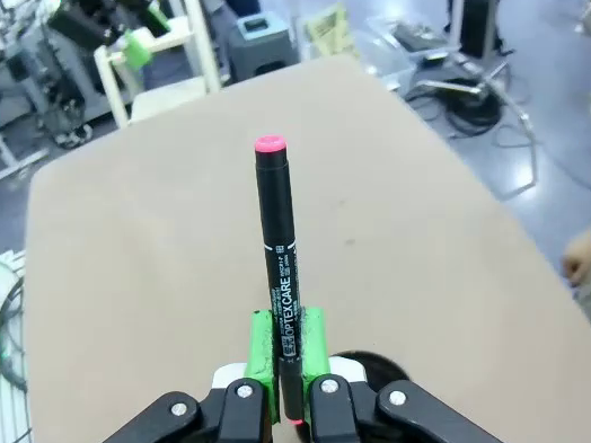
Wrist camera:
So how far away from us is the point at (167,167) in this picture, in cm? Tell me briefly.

In this image, the depth of the point at (167,167) is roughly 55.2 cm.

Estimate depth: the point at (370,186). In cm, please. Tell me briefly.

The distance from the camera to the point at (370,186) is 48.4 cm.

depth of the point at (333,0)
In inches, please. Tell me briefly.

Seen from the camera, the point at (333,0) lies at a depth of 110.1 in.

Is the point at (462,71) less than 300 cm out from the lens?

Yes.

